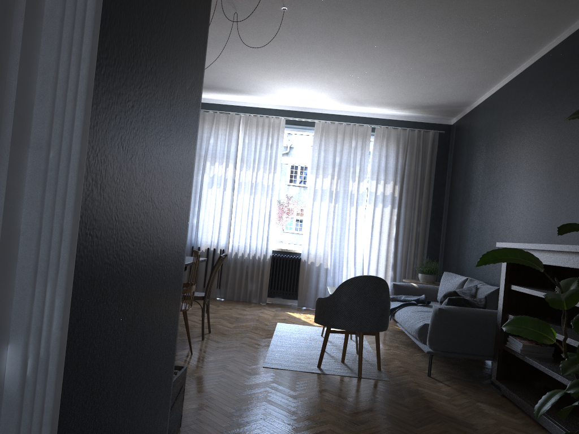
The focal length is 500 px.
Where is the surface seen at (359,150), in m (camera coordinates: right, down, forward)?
(1.05, -1.11, 7.44)

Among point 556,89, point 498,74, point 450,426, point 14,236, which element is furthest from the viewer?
point 498,74

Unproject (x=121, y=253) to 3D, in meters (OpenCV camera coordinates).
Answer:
(-0.45, 0.08, 1.33)

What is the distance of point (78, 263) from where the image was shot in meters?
1.08

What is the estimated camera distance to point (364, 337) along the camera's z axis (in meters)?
5.63

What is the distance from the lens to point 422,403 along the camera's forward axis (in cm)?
344

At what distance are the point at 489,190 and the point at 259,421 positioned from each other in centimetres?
405

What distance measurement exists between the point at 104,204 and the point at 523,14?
13.1ft

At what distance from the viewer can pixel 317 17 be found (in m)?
4.43

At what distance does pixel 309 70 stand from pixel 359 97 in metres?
1.15

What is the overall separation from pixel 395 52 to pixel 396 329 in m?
3.34

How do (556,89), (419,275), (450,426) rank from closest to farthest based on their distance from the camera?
(450,426)
(556,89)
(419,275)

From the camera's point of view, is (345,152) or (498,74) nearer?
(498,74)

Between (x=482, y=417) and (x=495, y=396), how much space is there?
586 millimetres

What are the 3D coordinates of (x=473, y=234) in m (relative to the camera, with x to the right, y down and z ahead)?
(2.24, 0.11, 6.10)

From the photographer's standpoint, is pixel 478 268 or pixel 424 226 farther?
pixel 424 226

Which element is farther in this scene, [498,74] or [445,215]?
[445,215]

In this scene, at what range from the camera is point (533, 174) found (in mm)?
4604

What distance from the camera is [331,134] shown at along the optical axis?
7441 mm

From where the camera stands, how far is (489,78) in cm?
556

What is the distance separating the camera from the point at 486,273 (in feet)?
18.2

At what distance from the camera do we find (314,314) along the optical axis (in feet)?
22.6

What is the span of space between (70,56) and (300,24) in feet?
13.4
